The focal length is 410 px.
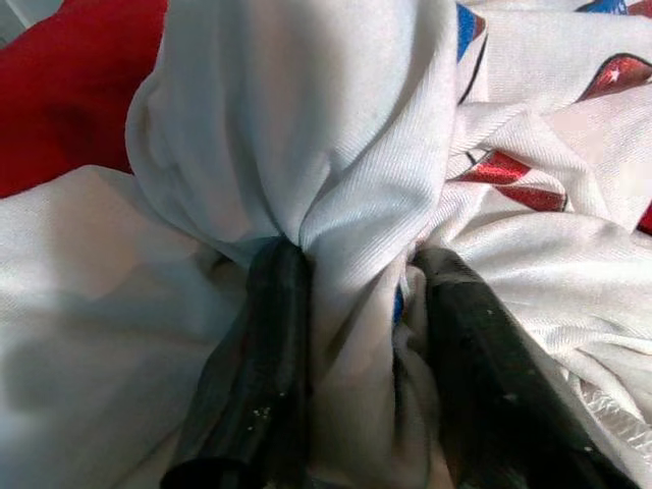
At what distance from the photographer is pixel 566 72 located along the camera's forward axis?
98mm

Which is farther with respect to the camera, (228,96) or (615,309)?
(615,309)

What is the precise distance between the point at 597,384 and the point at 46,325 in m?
0.126

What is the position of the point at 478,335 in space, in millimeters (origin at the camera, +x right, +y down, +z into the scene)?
(24, 15, 63)

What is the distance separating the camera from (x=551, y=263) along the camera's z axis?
92 millimetres

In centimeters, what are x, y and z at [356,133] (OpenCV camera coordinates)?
(0.6, -1.7, 6.5)

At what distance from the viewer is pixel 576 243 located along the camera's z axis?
0.307 ft

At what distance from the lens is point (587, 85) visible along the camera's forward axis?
0.100 m

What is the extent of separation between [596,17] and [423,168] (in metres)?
0.074

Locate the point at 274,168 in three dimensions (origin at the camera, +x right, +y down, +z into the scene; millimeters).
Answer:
(-8, -12, 72)

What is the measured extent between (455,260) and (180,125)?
6.2 centimetres

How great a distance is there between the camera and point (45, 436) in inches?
2.99

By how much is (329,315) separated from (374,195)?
0.023 m

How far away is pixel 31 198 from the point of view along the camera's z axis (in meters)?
0.096

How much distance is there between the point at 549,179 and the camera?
9.9cm

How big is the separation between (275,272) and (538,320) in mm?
63

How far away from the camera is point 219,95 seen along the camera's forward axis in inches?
2.86

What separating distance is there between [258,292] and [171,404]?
0.034 meters

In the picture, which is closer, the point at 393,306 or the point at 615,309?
the point at 393,306

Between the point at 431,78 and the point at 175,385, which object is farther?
the point at 175,385

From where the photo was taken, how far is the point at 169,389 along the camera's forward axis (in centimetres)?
8.4
